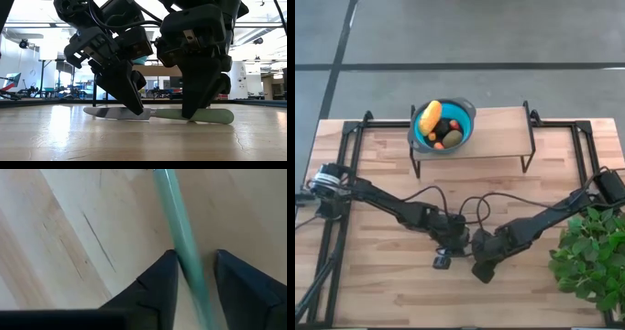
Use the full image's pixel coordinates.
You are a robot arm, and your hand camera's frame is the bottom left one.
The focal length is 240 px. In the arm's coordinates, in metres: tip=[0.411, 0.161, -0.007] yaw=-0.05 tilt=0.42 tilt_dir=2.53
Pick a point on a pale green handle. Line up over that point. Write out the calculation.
Pale green handle: pixel (174, 202)
Where the gripper would land: (202, 262)
Offset right in the image ~ -0.009 m
Offset up in the image ~ 0.028 m
Image right, in the arm's axes = (cos(yaw), sin(yaw)) = (cos(-0.05), sin(-0.05)) = (0.999, -0.050)
Image up, in the arm's axes = (-sin(yaw), cos(yaw)) = (0.050, 0.999)
Move = offset right * image right + offset up * image up = -0.009 * (0.999, -0.050) + 0.028 * (0.050, 0.999) = (-0.008, 0.028) m
Goal = tip + move = (0.411, 0.161) + (-0.008, 0.028) = (0.403, 0.189) m
Length of the move = sqrt((-0.008)**2 + 0.028**2) = 0.029 m
Lined up before the move (within 0.02 m)? 0.029 >= 0.02, so no
